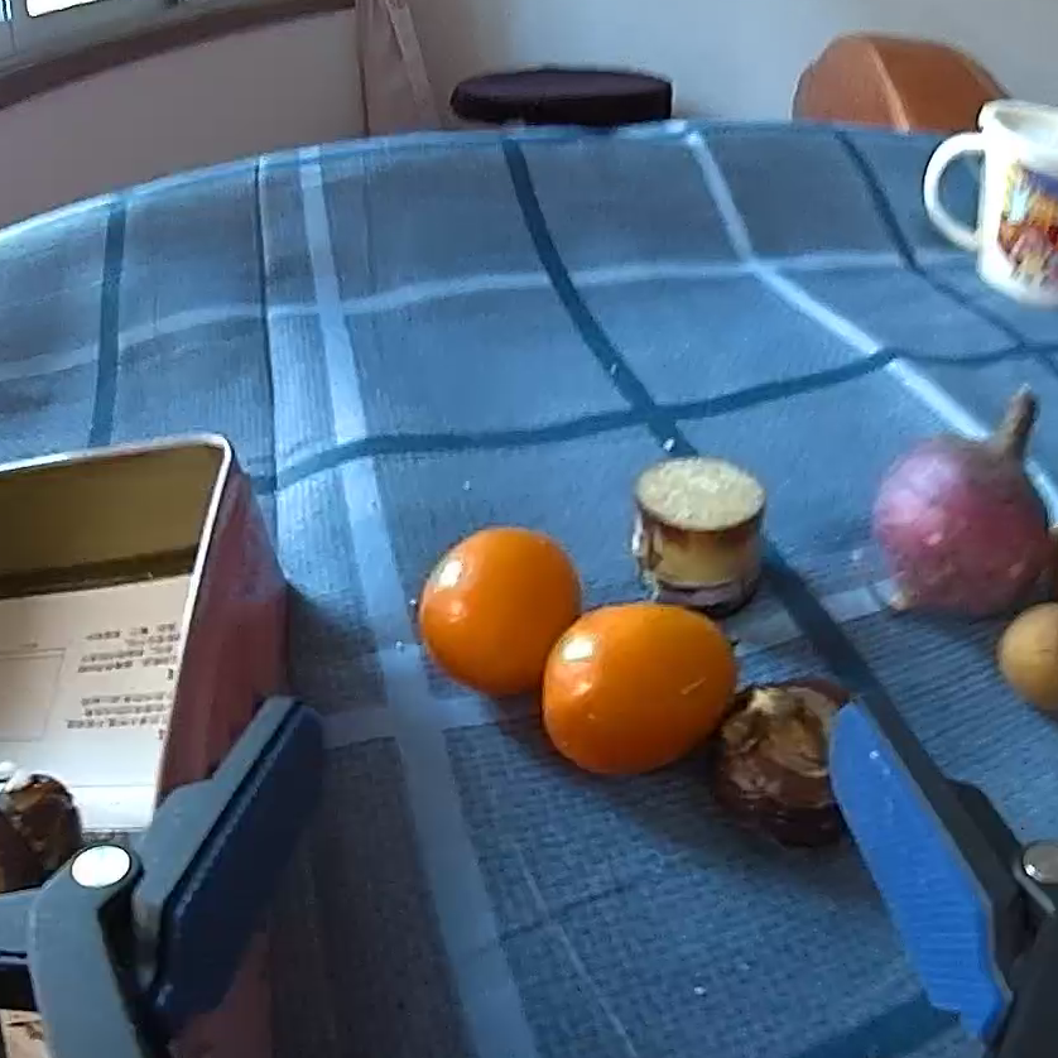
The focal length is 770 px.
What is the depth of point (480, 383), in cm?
27.9
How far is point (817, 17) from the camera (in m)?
1.91
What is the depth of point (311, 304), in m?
0.31
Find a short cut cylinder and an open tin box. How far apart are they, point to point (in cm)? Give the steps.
Short cut cylinder: at (700, 535), depth ≈ 18.2 cm
Open tin box: at (220, 599), depth ≈ 14.4 cm
Gap in the image plane ≈ 10.2 cm
Depth gap = 18.2 − 14.4 = 3.8 cm
Straight-line distance = √(gap in the image plane² + depth gap²) = √(10.2² + 3.8²) = 10.9 cm
